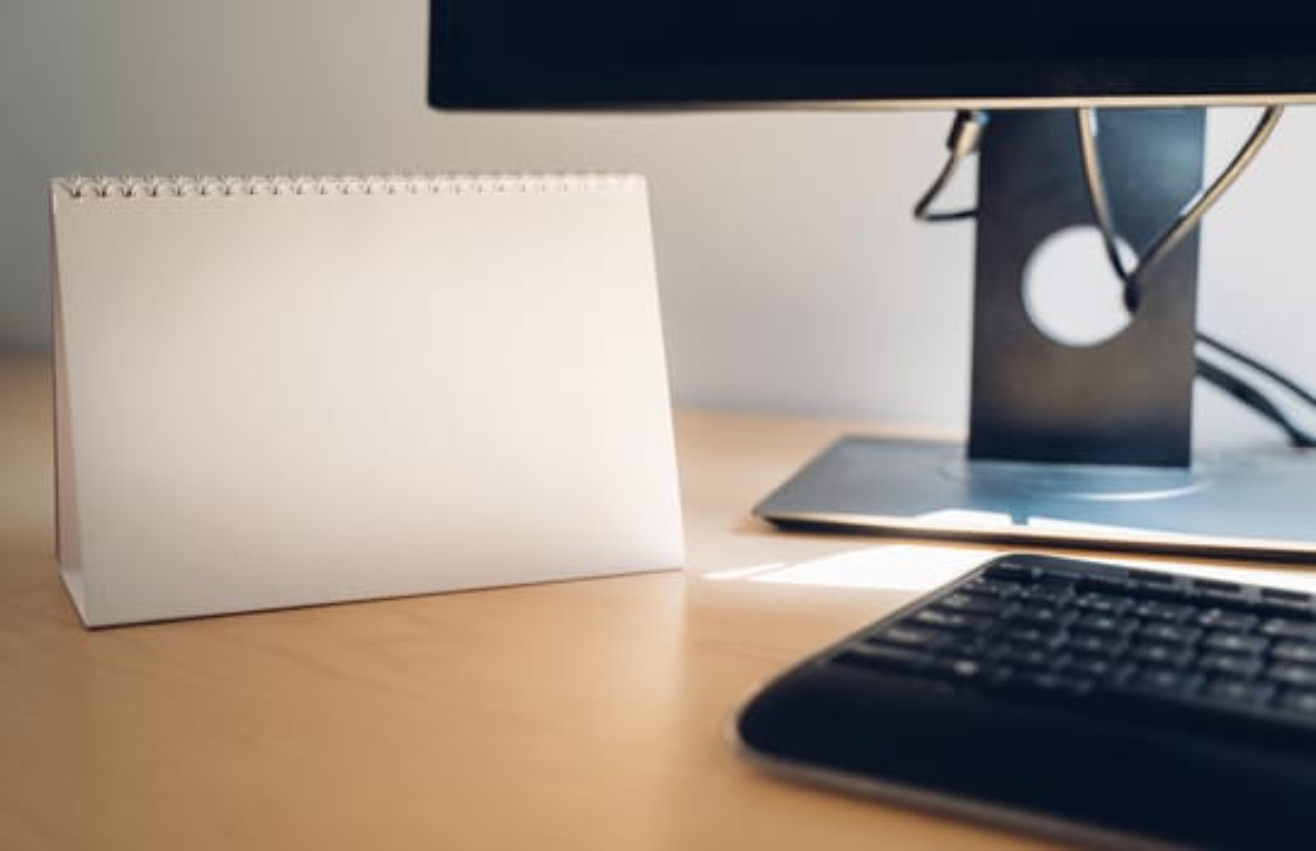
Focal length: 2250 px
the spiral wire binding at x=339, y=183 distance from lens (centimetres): 79.6
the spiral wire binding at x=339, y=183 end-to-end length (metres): 0.200
